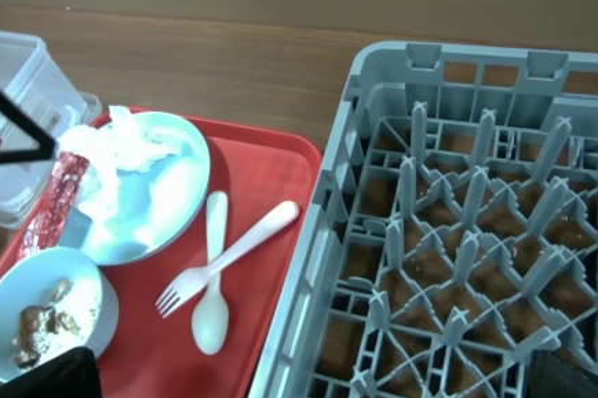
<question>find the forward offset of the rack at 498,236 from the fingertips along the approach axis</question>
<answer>26.3 centimeters more.</answer>
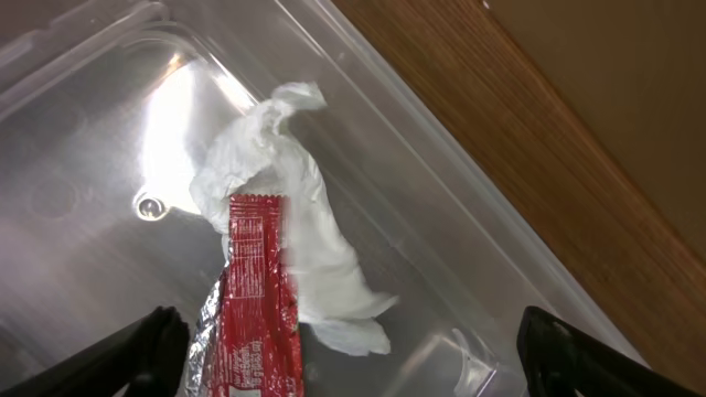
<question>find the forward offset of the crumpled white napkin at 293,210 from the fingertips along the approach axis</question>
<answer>7.8 centimeters more.</answer>
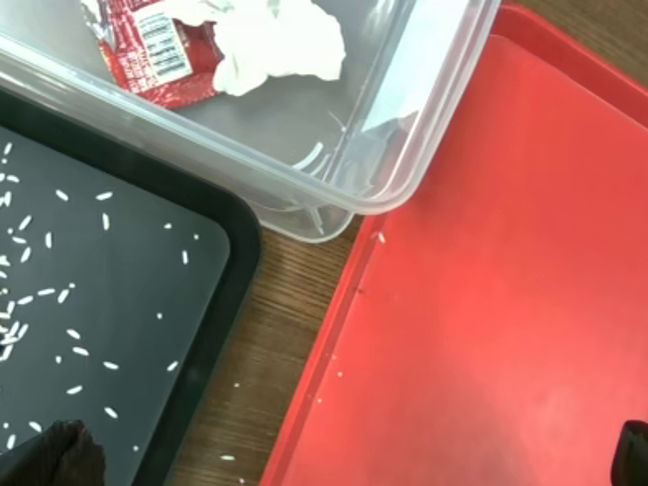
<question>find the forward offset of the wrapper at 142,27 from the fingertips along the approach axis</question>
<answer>18.8 centimeters more.</answer>
